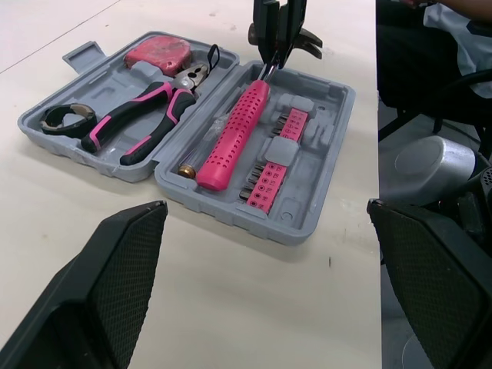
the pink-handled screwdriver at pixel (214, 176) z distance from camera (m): 0.207
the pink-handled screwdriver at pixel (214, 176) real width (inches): 0.8
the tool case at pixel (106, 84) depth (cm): 28.9
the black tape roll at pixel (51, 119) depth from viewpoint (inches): 9.7
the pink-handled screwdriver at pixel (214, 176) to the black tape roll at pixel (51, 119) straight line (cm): 15.2
